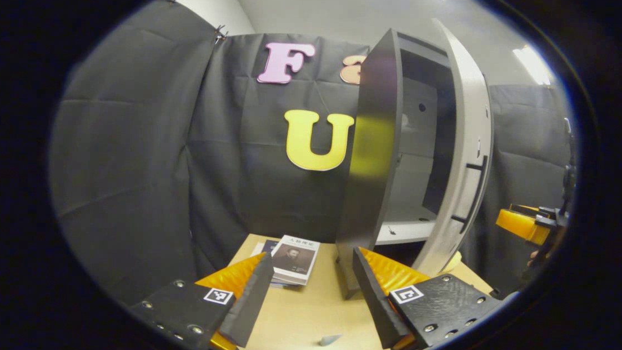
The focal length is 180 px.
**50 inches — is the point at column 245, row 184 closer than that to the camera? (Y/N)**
Y

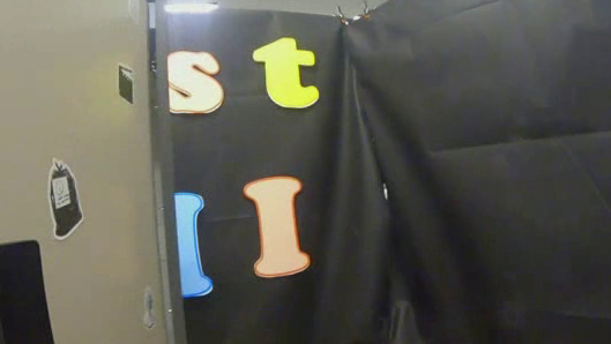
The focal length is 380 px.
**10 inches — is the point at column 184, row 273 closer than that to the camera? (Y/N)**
N

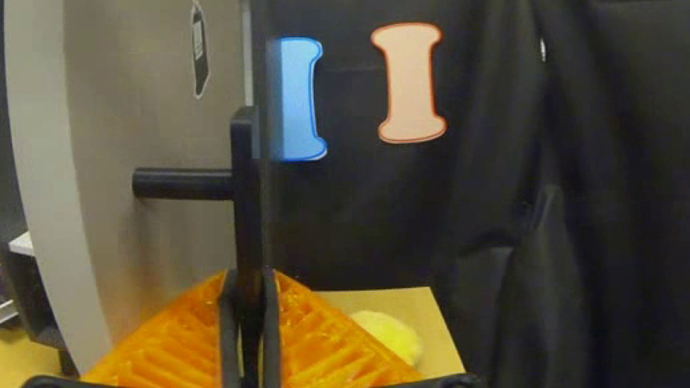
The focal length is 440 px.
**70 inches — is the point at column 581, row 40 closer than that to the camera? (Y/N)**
Y

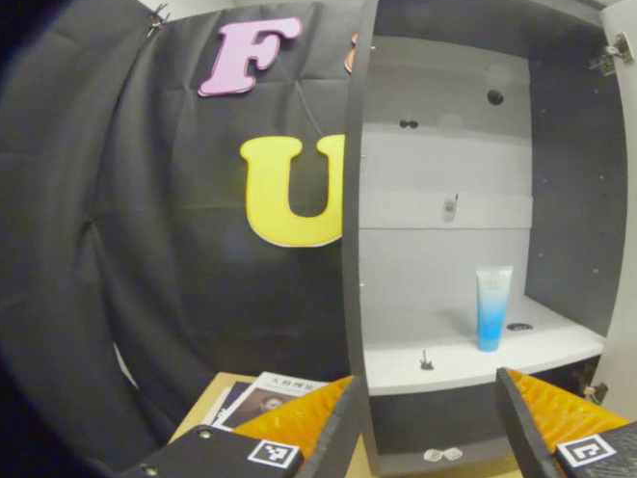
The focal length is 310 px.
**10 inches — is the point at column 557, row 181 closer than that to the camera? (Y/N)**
N

